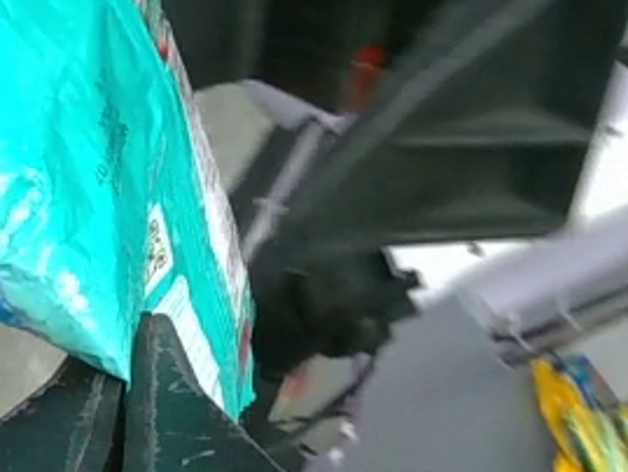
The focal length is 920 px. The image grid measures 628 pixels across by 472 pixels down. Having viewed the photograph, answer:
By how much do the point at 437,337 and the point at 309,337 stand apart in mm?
280

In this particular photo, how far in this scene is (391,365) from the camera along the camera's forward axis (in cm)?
80.5

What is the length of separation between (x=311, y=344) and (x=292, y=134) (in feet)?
0.97

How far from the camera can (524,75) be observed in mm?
207

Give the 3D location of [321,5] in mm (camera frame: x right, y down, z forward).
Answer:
(1, -67, 267)

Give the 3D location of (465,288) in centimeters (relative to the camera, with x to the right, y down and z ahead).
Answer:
(14.8, 5.2, 94.8)

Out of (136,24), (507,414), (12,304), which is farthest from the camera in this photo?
(507,414)

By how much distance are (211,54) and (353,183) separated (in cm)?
10.3

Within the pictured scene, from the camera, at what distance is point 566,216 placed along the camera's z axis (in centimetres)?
22.2

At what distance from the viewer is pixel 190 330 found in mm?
153

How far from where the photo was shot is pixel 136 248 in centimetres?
12.8

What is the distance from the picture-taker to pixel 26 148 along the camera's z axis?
0.343 feet

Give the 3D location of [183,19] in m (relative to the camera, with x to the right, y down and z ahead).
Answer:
(-0.038, -0.062, 0.258)

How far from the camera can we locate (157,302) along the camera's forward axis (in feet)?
0.46

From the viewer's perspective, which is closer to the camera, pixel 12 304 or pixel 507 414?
pixel 12 304

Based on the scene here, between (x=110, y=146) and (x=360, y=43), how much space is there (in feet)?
0.51

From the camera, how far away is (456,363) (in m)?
0.89

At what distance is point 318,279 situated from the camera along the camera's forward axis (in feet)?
1.96

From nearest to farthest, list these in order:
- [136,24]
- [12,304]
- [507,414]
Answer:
[12,304] → [136,24] → [507,414]

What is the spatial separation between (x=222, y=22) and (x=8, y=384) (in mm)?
328
